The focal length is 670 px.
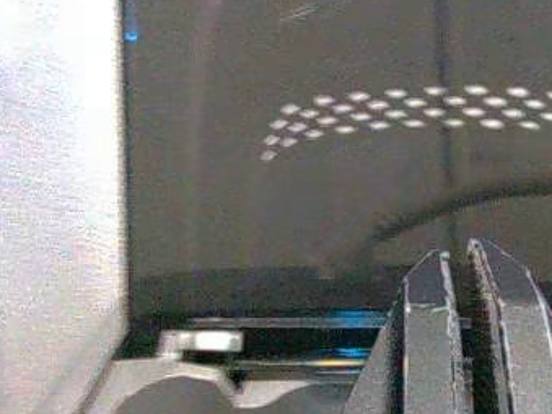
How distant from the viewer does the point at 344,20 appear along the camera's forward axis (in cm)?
37.3

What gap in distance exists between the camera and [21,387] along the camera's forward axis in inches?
23.93

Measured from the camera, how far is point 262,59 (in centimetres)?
38.1

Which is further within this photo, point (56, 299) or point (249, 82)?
point (56, 299)

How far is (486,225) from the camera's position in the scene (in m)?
0.409

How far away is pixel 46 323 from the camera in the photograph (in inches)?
23.49

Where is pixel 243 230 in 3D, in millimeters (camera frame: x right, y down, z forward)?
(-19, 14, 410)

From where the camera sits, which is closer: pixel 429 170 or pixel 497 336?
pixel 497 336

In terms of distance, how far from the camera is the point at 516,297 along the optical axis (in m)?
0.083

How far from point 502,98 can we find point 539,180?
2.29 inches

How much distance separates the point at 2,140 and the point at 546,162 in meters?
0.412

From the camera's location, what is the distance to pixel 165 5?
1.229 ft

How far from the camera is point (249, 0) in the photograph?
0.373 meters

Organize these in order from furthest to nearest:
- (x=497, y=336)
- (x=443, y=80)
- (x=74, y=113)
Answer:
1. (x=74, y=113)
2. (x=443, y=80)
3. (x=497, y=336)

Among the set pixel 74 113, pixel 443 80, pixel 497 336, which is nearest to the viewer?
pixel 497 336

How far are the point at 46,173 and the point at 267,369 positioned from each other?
267mm

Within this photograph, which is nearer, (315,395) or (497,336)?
(497,336)

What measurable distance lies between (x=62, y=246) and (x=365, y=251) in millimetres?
282

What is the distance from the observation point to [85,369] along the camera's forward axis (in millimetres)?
391

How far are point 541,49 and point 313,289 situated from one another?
20.1 cm

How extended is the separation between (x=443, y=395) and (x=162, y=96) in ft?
1.087

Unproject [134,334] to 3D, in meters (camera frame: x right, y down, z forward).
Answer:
(-0.082, 0.075, 0.415)

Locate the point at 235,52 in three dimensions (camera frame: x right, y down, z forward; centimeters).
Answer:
(-2.2, -8.7, 38.0)
